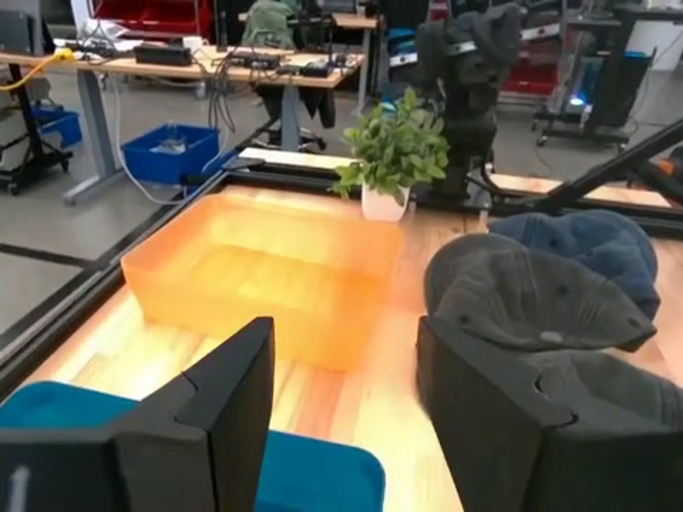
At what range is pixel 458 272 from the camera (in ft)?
1.565

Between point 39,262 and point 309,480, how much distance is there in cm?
224.0

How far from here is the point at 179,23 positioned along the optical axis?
4.399 metres

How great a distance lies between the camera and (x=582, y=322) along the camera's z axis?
424 millimetres

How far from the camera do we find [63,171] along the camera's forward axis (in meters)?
2.989

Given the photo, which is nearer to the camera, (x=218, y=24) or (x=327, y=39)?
(x=327, y=39)

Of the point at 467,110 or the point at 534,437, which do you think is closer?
the point at 534,437

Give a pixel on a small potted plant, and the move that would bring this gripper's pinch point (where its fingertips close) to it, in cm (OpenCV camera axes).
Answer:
(392, 154), offset (6.3, -15.3, 50.2)

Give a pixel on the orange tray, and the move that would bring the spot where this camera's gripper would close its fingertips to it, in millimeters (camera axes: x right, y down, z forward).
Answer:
(261, 278), offset (-99, 6, 437)

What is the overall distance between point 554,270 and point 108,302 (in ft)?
1.512

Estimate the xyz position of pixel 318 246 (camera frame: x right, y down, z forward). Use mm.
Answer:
(-31, -11, 578)

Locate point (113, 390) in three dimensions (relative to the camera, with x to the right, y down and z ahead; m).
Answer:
(-0.200, 0.118, 0.387)

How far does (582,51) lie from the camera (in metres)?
3.638

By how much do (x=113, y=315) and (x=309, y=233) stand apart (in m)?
0.246

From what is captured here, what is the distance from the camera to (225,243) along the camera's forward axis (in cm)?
60.3

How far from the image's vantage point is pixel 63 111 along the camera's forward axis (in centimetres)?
316.6

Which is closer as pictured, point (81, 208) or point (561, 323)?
point (561, 323)

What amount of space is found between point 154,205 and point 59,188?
27.39 inches

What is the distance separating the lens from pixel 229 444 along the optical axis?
0.068 metres
